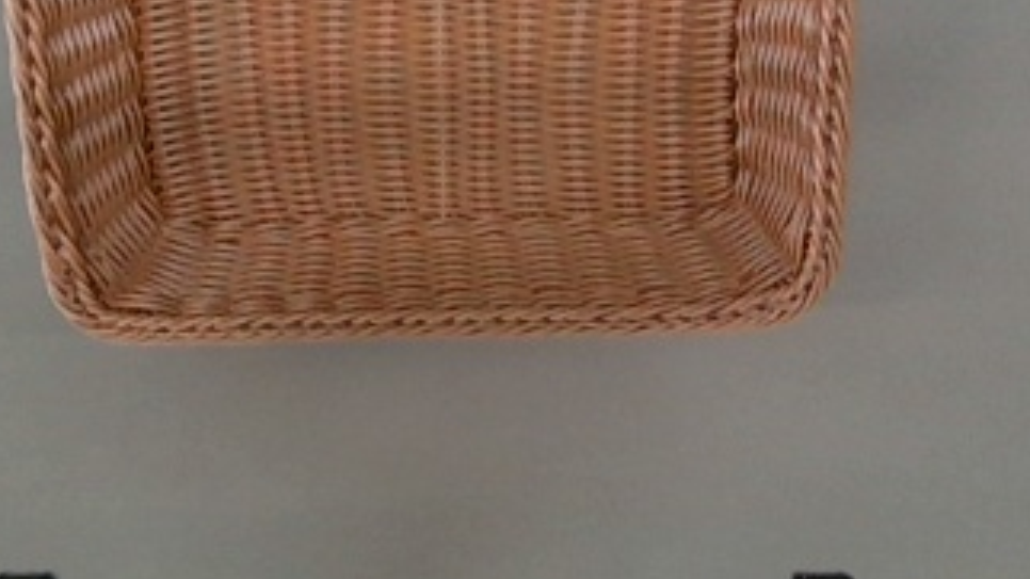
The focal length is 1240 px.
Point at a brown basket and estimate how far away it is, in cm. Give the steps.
Pixel: (407, 39)
Edges: (14, 50), (848, 34)
Span in the image = √((848 - 14)² + (50 - 34)²) = 834 px
Actual span ≈ 34.3 cm
Depth = focal length · actual span / span in the image = 1240 · 34.3 / 834 = 51.0 cm
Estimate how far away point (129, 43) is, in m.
0.556
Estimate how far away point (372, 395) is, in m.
0.609
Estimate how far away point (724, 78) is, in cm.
57.6
